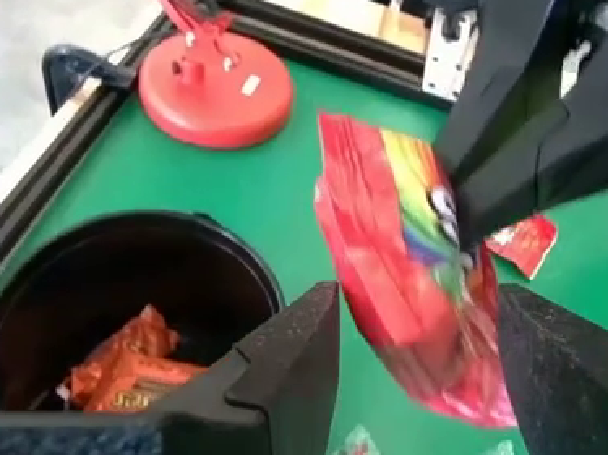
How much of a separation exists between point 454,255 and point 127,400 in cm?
27.0

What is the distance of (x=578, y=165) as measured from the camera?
0.121 m

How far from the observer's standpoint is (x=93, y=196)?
1.499ft

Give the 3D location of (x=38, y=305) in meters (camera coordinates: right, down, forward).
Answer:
(-0.145, 0.043, 0.312)

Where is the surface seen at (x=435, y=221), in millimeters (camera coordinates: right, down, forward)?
(28, -1, 111)

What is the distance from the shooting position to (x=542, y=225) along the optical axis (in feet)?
1.681

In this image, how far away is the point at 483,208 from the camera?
0.121 metres

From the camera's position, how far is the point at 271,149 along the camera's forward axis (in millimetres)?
520

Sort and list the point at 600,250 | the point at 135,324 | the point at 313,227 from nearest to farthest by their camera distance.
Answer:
the point at 135,324, the point at 313,227, the point at 600,250

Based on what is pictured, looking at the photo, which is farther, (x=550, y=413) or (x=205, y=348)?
(x=205, y=348)

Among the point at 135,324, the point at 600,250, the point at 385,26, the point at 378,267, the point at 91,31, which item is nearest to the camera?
the point at 378,267

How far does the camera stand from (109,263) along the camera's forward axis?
339 millimetres

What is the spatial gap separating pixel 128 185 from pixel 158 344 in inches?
6.17

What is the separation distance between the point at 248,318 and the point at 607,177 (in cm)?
25.7

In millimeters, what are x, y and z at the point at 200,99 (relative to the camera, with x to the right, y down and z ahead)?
(-95, -120, 505)

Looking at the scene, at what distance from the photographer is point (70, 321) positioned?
34.9 centimetres

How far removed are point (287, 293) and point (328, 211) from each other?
327 mm

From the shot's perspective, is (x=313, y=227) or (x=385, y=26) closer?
(x=313, y=227)

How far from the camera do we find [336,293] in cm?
10.0

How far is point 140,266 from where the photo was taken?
35.2 centimetres

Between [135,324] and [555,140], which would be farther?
[135,324]

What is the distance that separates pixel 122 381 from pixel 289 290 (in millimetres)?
147

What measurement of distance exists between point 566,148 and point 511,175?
1.4cm
